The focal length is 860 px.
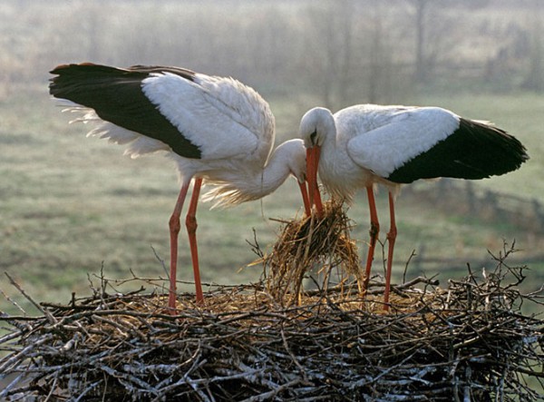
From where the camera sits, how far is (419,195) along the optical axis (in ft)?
53.8

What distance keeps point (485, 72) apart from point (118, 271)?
41.6 feet

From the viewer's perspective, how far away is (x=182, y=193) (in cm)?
431

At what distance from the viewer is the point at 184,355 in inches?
133

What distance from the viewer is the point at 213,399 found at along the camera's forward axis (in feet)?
10.4

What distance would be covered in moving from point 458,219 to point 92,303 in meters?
11.9

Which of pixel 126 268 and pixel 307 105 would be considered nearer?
pixel 126 268

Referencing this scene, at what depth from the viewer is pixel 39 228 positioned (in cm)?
1347

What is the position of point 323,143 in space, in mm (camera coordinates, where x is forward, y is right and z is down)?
(4125, 245, -273)

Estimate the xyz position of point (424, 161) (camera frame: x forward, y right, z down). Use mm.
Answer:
(4145, 733, -191)

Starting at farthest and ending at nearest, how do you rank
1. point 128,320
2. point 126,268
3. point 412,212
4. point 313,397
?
1. point 412,212
2. point 126,268
3. point 128,320
4. point 313,397

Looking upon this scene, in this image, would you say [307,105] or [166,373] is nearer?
[166,373]

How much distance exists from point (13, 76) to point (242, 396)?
15338 mm

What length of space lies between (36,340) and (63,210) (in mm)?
11251

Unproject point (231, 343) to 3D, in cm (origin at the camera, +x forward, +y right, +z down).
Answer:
(346, -16, 57)

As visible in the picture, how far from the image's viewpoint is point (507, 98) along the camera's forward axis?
2022 centimetres

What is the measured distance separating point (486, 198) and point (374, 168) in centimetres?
1136

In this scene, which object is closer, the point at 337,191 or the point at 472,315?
the point at 472,315

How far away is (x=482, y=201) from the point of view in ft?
49.7

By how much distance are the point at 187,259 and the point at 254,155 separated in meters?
7.97

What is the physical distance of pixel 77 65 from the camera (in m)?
4.14

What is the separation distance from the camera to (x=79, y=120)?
13.9ft

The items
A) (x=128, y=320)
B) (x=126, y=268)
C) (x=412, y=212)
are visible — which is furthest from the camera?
(x=412, y=212)
